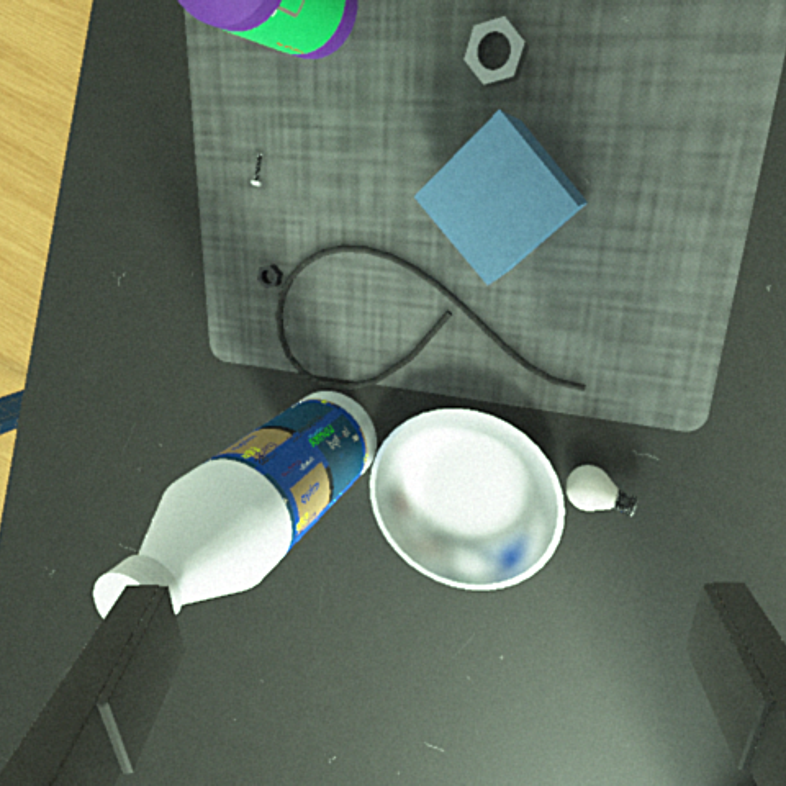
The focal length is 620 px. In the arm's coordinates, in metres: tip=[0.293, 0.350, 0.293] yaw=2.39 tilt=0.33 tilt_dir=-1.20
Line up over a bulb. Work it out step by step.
Bulb: pixel (598, 492)
Going straight down, the gripper lands at: (561, 350)
Error right in the image ≈ 0.027 m
Error up in the image ≈ -0.072 m
Image right, in the arm's axes = (cos(yaw), sin(yaw)) = (cos(2.39), sin(2.39)) = (-0.731, 0.683)
Image up, in the arm's axes = (-sin(yaw), cos(yaw)) = (-0.683, -0.731)
Move = error right × image right + error up × image up = 0.027 × (-0.731, 0.683) + (-0.072) × (-0.683, -0.731) = (0.029, 0.071) m
New position = tip + move = (0.293, 0.350) + (0.029, 0.071) = (0.322, 0.421) m
Length of the move = √(0.029² + 0.071²) = 0.077 m
Lined up to begin with (within 0.02 m)? 0.077 ≥ 0.02, so no
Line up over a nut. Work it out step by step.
Nut: pixel (480, 45)
Going straight down, the gripper lands at: (561, 350)
Error right in the image ≈ -0.046 m
Error up in the image ≈ 0.149 m
Image right, in the arm's axes = (cos(yaw), sin(yaw)) = (cos(2.39), sin(2.39)) = (-0.731, 0.683)
Image up, in the arm's axes = (-sin(yaw), cos(yaw)) = (-0.683, -0.731)
Move = error right × image right + error up × image up = -0.046 × (-0.731, 0.683) + 0.149 × (-0.683, -0.731) = (-0.068, -0.140) m
New position = tip + move = (0.293, 0.350) + (-0.068, -0.140) = (0.225, 0.210) m
Length of the move = √((-0.068)² + (-0.140)²) = 0.156 m
Lined up to begin with (within 0.02 m)? 0.156 ≥ 0.02, so no
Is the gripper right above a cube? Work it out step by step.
Cube: pixel (500, 197)
Going straight down, the gripper lands at: (561, 350)
Error right in the image ≈ -0.025 m
Error up in the image ≈ 0.081 m
Image right, in the arm's axes = (cos(yaw), sin(yaw)) = (cos(2.39), sin(2.39)) = (-0.731, 0.683)
Image up, in the arm's axes = (-sin(yaw), cos(yaw)) = (-0.683, -0.731)
Move = error right × image right + error up × image up = -0.025 × (-0.731, 0.683) + 0.081 × (-0.683, -0.731) = (-0.037, -0.076) m
New position = tip + move = (0.293, 0.350) + (-0.037, -0.076) = (0.256, 0.274) m
Length of the move = √((-0.037)² + (-0.076)²) = 0.085 m
Lined up (within 0.02 m)? 0.085 ≥ 0.02, so no
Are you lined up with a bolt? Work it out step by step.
Bolt: pixel (257, 171)
Going straight down, the gripper lands at: (561, 350)
Error right in the image ≈ -0.177 m
Error up in the image ≈ 0.093 m
Image right, in the arm's axes = (cos(yaw), sin(yaw)) = (cos(2.39), sin(2.39)) = (-0.731, 0.683)
Image up, in the arm's axes = (-sin(yaw), cos(yaw)) = (-0.683, -0.731)
Move = error right × image right + error up × image up = -0.177 × (-0.731, 0.683) + 0.093 × (-0.683, -0.731) = (0.066, -0.189) m
New position = tip + move = (0.293, 0.350) + (0.066, -0.189) = (0.359, 0.161) m
Length of the move = √(0.066² + (-0.189)²) = 0.200 m
Lined up (within 0.02 m)? 0.200 ≥ 0.02, so no
